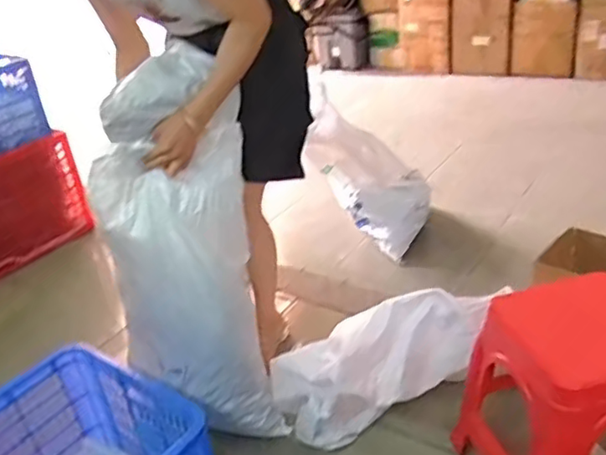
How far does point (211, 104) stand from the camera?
42.52 inches

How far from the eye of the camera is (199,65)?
43.88 inches

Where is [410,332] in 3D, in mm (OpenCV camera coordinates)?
(230, 225, 1294)

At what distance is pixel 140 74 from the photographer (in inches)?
40.99

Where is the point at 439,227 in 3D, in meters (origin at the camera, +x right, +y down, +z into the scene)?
(0.461, -0.001, 2.039)

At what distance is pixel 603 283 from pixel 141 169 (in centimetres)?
87.0

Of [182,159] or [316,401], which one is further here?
[316,401]

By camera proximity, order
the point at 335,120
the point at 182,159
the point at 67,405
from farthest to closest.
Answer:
the point at 335,120 → the point at 67,405 → the point at 182,159

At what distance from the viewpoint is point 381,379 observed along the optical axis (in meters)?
1.294

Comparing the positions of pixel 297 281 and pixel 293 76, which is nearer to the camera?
pixel 293 76

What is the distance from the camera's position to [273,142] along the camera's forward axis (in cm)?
144.8

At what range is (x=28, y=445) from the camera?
3.898 feet

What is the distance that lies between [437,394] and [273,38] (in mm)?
874

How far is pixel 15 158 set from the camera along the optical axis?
2.087 metres

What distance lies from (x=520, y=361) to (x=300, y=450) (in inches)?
20.86

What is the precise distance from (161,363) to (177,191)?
1.302 ft

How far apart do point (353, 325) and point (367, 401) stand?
0.158 meters

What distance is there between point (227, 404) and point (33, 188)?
4.165ft

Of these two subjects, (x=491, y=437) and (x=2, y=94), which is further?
(x=2, y=94)

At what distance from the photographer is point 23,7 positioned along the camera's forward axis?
8.311ft

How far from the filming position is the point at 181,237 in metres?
1.150

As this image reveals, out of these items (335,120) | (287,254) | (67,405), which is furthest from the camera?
(287,254)

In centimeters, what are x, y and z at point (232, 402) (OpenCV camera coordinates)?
(-15.1, 37.5, 129.5)
